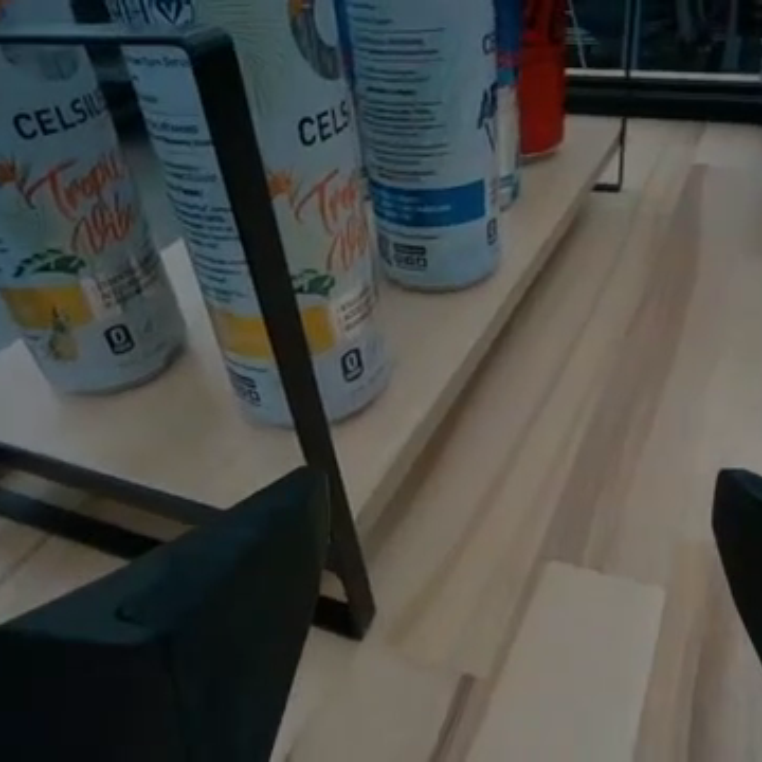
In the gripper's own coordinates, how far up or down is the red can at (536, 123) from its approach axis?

up by 2.6 in

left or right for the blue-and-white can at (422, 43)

left

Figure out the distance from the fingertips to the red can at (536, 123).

14.4 in

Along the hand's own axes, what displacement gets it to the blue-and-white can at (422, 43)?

left by 1.2 in, then up by 3.5 in, then forward by 6.9 in

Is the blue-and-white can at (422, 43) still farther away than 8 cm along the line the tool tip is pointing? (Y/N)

Y

